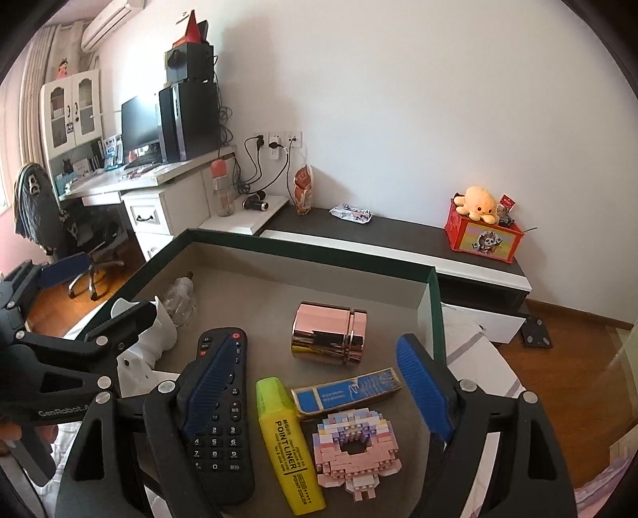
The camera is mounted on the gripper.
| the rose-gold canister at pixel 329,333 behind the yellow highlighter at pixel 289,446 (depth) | 38 mm |
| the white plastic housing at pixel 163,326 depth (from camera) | 175 mm |
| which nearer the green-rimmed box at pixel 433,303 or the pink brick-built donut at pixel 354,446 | The pink brick-built donut |
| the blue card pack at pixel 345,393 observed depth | 156 mm |
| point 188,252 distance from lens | 269 mm |
